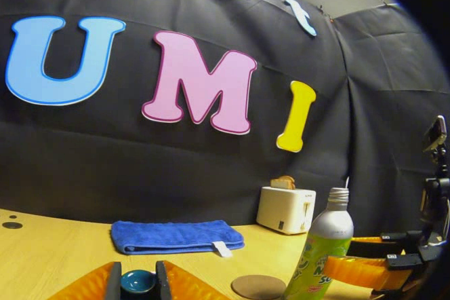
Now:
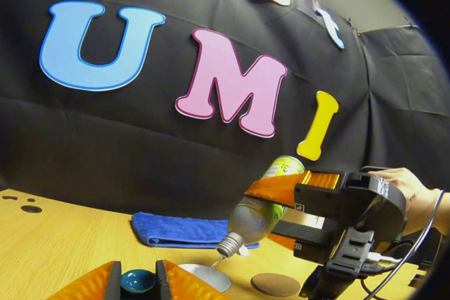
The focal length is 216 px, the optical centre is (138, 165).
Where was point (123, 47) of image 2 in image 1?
[85, 59]
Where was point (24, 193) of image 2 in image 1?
[6, 210]
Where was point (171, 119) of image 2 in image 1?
[140, 126]
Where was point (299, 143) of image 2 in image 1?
[278, 136]
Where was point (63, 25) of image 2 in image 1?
[25, 42]
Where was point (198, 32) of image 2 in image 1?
[159, 35]
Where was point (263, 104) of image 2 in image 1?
[234, 101]
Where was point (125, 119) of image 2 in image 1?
[93, 130]
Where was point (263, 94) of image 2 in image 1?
[233, 91]
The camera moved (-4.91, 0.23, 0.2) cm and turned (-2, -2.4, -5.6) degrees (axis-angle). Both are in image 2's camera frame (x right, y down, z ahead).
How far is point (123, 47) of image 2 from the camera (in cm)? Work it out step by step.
In image 1: (85, 59)
Lens distortion: too large to triangulate
Estimated depth ≈ 50.4 cm
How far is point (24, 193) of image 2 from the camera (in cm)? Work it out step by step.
In image 1: (6, 210)
Lens distortion: too large to triangulate
Estimated depth ≈ 59.2 cm
